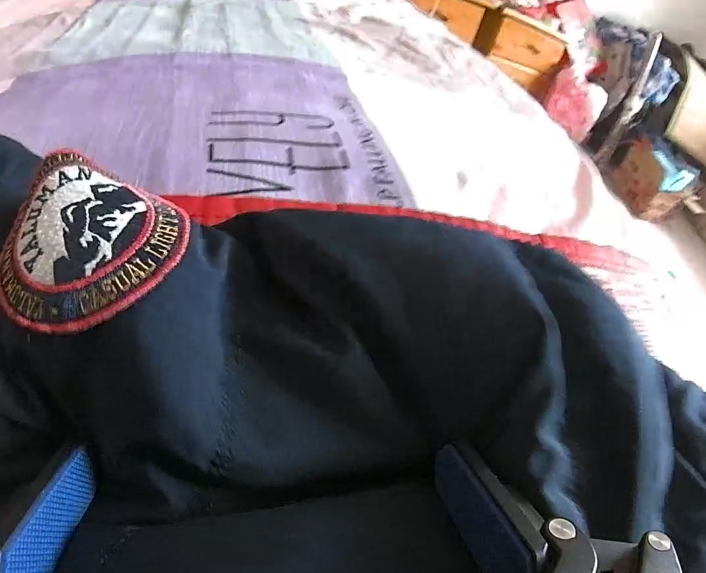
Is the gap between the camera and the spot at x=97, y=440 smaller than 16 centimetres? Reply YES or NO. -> YES
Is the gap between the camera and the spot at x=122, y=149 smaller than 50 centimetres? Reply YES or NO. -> YES
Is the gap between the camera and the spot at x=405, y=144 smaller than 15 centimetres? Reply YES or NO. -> NO
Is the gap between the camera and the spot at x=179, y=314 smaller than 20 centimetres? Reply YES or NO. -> YES
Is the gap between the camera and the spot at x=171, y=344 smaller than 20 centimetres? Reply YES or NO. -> YES
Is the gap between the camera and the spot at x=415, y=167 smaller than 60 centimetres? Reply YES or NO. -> YES
